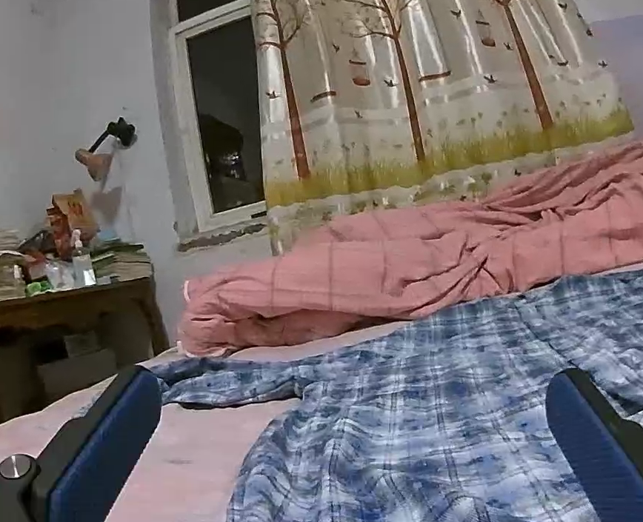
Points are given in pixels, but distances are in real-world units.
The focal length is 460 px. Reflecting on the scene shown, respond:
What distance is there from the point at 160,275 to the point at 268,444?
165.7 cm

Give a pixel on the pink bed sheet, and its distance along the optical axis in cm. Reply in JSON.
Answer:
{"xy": [182, 480], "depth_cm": 33.7}

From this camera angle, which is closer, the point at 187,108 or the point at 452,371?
the point at 452,371

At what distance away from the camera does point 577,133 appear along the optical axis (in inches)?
54.38

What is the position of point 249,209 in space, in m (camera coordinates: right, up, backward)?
(-0.302, 0.211, -1.877)

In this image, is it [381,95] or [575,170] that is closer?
[575,170]

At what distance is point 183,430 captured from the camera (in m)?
0.472

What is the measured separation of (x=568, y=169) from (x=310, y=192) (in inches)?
33.71

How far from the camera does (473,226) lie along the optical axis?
1.090 m

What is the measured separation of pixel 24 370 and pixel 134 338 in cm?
49.6

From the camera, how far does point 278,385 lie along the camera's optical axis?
1.861ft

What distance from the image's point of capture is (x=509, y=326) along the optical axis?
62.4 centimetres

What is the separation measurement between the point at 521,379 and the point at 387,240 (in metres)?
0.675

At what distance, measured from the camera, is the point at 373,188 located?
1596 mm

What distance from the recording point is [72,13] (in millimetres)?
1956

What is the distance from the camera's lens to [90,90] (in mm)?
1920

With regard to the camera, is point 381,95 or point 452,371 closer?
point 452,371

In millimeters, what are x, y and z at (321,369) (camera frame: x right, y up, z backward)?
(-1, -148, -610)
